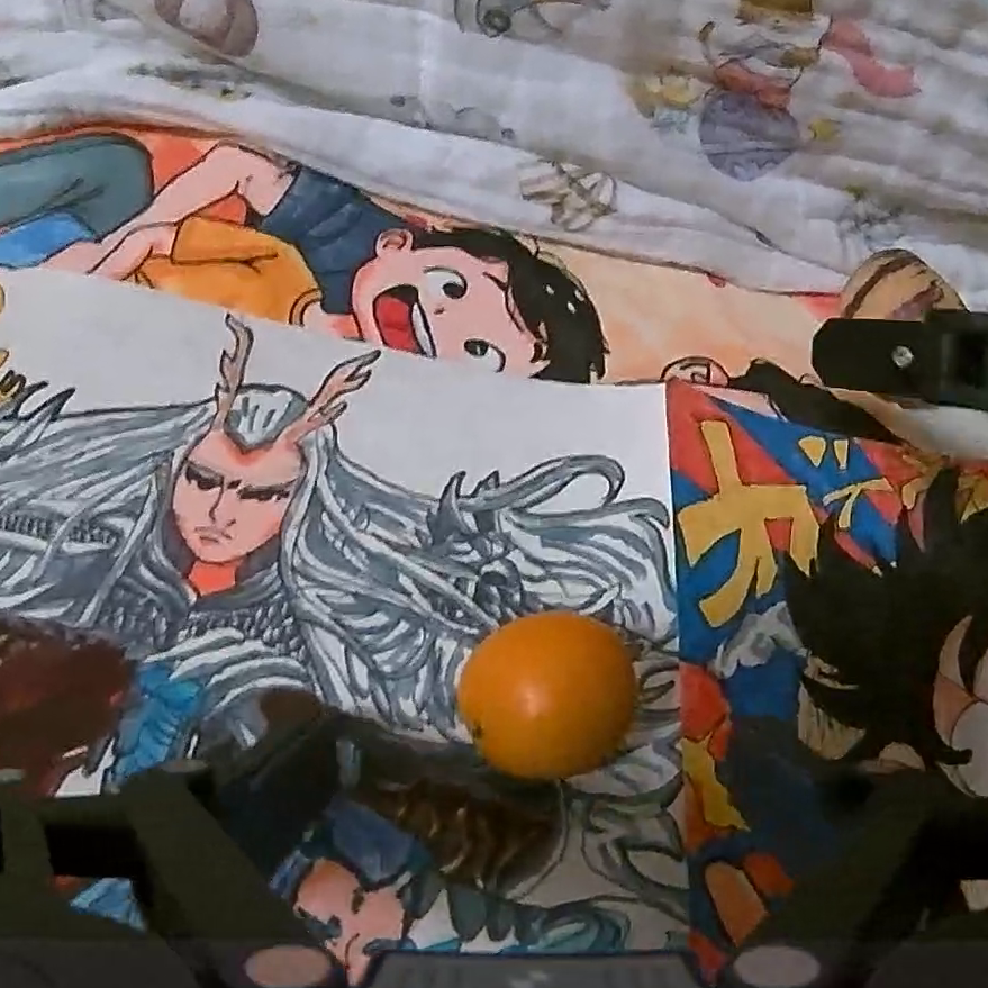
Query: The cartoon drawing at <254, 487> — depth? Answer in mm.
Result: 196 mm
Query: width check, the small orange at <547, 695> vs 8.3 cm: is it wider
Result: no
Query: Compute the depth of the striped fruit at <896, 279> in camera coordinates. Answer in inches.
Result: 10.0 in
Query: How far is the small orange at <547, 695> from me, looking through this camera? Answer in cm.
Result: 15.3 cm
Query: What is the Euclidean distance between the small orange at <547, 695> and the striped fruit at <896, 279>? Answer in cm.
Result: 19.4 cm
